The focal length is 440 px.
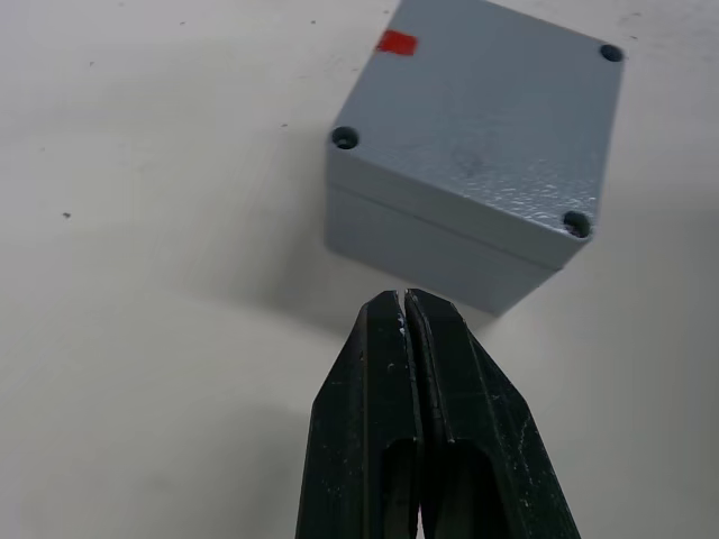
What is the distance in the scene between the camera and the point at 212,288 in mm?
150

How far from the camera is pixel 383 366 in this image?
6.6 cm

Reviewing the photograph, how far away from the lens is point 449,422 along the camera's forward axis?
5.9cm

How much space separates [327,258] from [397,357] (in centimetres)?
9.3

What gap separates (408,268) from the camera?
0.488 ft

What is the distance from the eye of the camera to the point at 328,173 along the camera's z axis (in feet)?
0.395

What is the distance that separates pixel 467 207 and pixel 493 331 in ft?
0.192

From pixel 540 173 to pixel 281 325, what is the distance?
91mm

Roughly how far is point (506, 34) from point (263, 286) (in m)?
0.112

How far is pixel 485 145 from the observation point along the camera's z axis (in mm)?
117

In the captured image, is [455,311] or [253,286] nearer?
[455,311]

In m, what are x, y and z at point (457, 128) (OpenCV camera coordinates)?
(0.026, -0.037, 0.118)

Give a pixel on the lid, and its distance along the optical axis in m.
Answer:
(483, 122), 0.120 m

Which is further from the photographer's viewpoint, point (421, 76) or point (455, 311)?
point (421, 76)

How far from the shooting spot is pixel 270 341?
14.4 centimetres

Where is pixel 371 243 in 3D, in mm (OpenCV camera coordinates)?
(4, -8, 143)

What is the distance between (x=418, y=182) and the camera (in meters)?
0.111

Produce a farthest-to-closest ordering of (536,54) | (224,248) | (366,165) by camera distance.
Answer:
1. (224,248)
2. (536,54)
3. (366,165)
